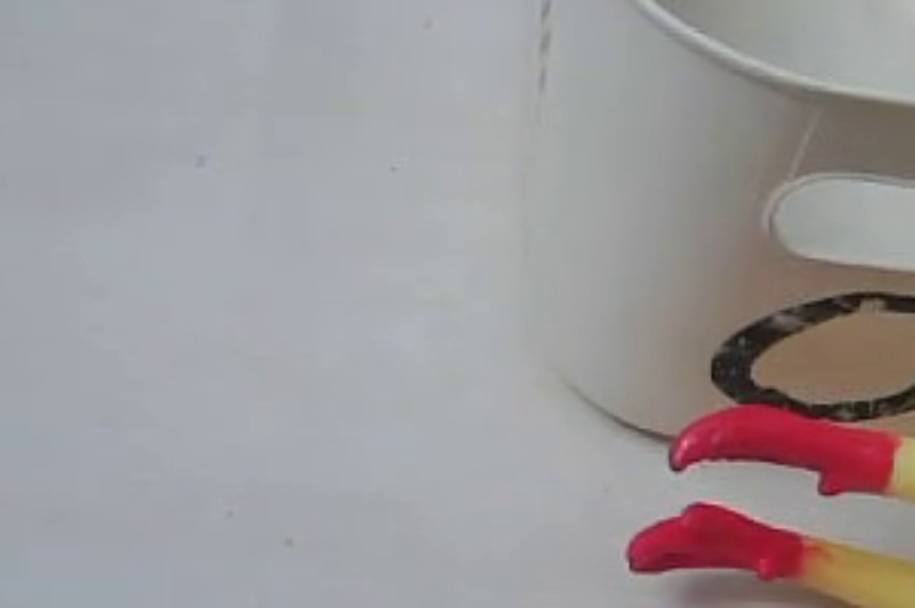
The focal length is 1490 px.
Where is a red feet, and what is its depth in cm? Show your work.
Location: (752, 433)
Opposite edges: (683, 432), (893, 466)
Size in pixels = √((893 − 683)² + (466 − 432)²) = 213 px
Physical size ≈ 4.4 cm
Depth = focal length × physical size ÷ size in pixels = 1490 × 4.4 ÷ 213 = 30.8 cm
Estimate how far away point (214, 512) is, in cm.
36.5
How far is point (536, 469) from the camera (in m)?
0.390
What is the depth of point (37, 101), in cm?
43.1
